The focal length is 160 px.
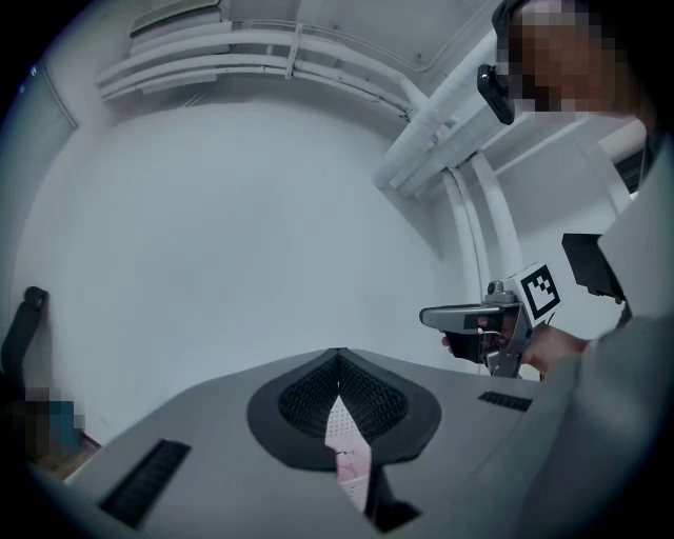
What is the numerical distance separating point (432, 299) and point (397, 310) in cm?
28.8

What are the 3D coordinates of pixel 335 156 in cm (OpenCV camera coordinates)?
(-1.0, -72.7, 87.9)

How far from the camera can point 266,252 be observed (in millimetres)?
629

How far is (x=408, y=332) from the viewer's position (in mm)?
771

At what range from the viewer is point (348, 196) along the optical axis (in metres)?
0.83

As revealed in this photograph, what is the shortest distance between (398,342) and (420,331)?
0.17 m

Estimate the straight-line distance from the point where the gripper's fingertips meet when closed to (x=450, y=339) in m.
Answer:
0.18

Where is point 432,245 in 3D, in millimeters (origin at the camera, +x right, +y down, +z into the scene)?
(646, -172, 981)

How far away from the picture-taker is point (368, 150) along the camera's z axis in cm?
100.4

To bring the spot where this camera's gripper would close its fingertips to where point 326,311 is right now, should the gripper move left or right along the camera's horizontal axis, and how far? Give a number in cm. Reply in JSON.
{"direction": "left", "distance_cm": 5.0}

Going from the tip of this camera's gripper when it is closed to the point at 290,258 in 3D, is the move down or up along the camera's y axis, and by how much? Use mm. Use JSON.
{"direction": "up", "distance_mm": 107}

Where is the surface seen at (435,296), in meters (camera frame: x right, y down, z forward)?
(0.612, 0.157, 0.893)

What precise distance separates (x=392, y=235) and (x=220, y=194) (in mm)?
915

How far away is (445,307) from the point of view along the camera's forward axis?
0.18 m

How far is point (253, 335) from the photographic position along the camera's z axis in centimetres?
54.5

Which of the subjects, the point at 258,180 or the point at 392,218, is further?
the point at 392,218

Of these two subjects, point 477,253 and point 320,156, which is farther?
point 320,156

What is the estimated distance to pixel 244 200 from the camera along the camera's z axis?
0.64 m

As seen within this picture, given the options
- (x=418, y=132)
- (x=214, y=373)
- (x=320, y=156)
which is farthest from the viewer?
(x=320, y=156)

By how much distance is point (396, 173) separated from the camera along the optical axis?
0.82 m

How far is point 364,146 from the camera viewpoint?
39.49 inches

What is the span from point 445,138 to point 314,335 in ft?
3.76

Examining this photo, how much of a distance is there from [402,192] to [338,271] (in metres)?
0.74

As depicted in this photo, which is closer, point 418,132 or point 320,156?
point 418,132

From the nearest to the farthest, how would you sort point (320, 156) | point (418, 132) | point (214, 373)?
point (214, 373) → point (418, 132) → point (320, 156)

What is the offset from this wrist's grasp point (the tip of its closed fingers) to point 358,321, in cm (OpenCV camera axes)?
(8.9, 17.4, 58.4)

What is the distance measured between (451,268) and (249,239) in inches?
46.16
